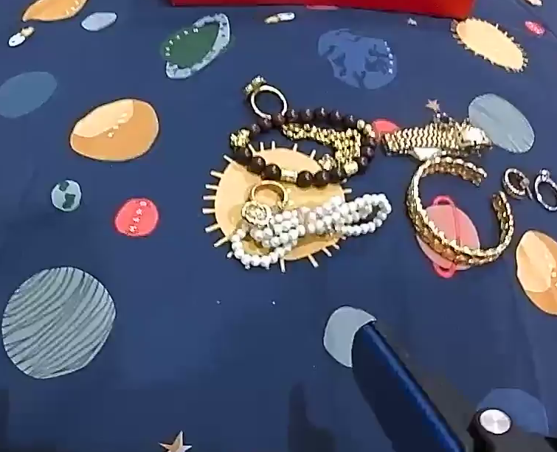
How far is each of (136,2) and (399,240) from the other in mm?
243

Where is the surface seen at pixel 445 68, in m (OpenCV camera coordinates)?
(0.119, -0.101, 0.282)

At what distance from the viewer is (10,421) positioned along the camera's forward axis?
5.25 inches

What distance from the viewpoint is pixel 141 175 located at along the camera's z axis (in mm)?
202

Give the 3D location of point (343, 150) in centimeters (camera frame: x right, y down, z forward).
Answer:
(3.3, -3.7, 22.5)

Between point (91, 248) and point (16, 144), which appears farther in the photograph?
point (16, 144)

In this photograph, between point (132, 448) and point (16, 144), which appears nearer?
point (132, 448)

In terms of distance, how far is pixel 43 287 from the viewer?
165mm

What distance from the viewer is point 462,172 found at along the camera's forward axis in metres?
0.229

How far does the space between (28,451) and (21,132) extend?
0.535ft

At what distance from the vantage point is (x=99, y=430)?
0.140 metres

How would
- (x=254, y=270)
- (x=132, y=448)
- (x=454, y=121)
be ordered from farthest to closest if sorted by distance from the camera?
(x=454, y=121), (x=254, y=270), (x=132, y=448)

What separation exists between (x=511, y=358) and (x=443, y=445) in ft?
0.421

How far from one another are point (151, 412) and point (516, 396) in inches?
5.90

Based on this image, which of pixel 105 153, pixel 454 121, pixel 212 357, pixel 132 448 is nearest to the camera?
pixel 132 448

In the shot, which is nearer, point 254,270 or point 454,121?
point 254,270

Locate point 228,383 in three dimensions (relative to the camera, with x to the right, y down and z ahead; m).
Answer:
(-0.016, 0.057, 0.158)

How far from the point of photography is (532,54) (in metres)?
0.317

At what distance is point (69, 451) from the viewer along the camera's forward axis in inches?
5.24

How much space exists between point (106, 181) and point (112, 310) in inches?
2.57

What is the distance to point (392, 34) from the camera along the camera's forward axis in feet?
0.961

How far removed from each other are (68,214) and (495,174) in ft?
0.731

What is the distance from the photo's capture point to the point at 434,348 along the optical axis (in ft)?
0.578
